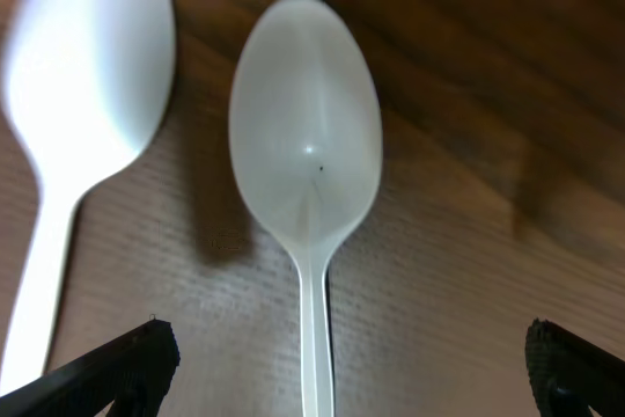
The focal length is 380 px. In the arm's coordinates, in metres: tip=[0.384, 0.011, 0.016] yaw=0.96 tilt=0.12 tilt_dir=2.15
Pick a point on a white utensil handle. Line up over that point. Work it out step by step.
White utensil handle: at (38, 293)
Spot straight below the gripper: (340, 281)
Gap right in the picture ≈ -0.098 m
Gap up in the picture ≈ -0.004 m
Picture right, in the arm's axes = (cos(yaw), sin(yaw)) = (cos(0.96), sin(0.96)) = (0.574, 0.819)
Picture up, in the arm's axes = (-sin(yaw), cos(yaw)) = (-0.819, 0.574)
Move = gap right × picture right + gap up × picture up = -0.098 × (0.574, 0.819) + (-0.004) × (-0.819, 0.574) = (-0.053, -0.083) m
Target = tip + move = (0.384, 0.011) + (-0.053, -0.083) = (0.331, -0.072) m
Distance to move = √((-0.053)² + (-0.083)²) = 0.098 m
Lined up already (within 0.02 m)? 0.098 ≥ 0.02, so no
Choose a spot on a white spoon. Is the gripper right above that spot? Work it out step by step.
White spoon: at (87, 65)
Spot straight below the gripper: (340, 281)
Gap right in the picture ≈ -0.065 m
Gap up in the picture ≈ 0.065 m
Picture right, in the arm's axes = (cos(yaw), sin(yaw)) = (cos(0.96), sin(0.96)) = (0.574, 0.819)
Picture up, in the arm's axes = (-sin(yaw), cos(yaw)) = (-0.819, 0.574)
Move = gap right × picture right + gap up × picture up = -0.065 × (0.574, 0.819) + 0.065 × (-0.819, 0.574) = (-0.091, -0.016) m
Target = tip + move = (0.384, 0.011) + (-0.091, -0.016) = (0.293, -0.005) m
Distance to move = √((-0.091)² + (-0.016)²) = 0.092 m
Lined up (within 0.02 m)? 0.092 ≥ 0.02, so no
